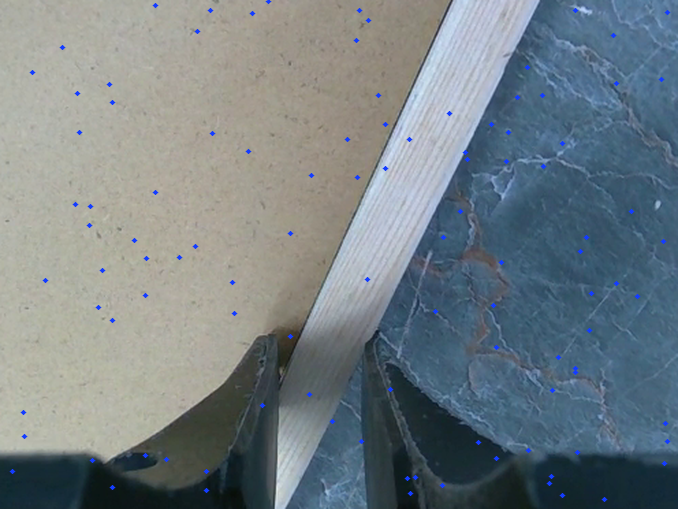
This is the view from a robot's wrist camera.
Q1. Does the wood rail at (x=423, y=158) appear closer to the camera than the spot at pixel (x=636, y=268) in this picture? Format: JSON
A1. {"estimate": true}

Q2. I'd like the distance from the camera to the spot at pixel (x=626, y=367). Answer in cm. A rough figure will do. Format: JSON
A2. {"estimate_cm": 16}

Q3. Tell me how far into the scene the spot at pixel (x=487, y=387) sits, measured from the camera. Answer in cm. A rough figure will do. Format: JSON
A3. {"estimate_cm": 16}

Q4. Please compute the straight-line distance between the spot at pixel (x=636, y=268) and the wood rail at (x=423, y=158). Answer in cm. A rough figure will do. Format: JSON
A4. {"estimate_cm": 7}

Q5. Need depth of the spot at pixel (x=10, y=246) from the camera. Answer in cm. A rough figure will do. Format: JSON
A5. {"estimate_cm": 15}

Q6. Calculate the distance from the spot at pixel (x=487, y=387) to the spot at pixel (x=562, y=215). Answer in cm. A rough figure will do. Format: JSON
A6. {"estimate_cm": 5}

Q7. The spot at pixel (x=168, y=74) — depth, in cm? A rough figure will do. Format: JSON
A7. {"estimate_cm": 14}

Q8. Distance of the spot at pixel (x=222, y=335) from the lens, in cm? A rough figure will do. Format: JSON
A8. {"estimate_cm": 15}

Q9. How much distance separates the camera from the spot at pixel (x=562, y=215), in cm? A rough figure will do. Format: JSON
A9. {"estimate_cm": 15}

